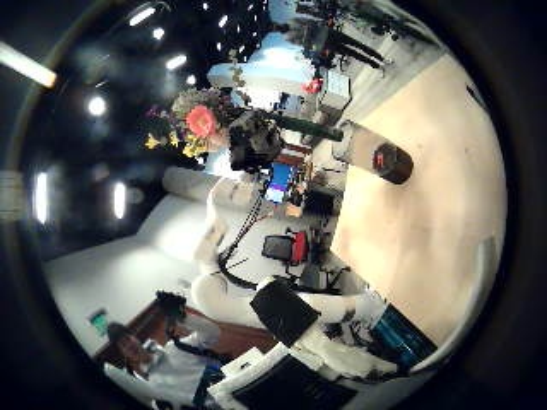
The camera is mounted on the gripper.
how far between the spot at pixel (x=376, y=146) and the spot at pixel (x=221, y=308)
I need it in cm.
It's about 57.4 centimeters.
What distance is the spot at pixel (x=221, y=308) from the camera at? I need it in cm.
Around 25.6 centimeters.
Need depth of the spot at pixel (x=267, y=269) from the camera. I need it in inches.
Somewhere near 78.1 inches.
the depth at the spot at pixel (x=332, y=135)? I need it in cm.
It's about 29.5 centimeters away.
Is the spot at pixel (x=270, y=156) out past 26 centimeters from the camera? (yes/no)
yes
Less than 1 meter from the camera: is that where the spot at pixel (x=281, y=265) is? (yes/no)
no
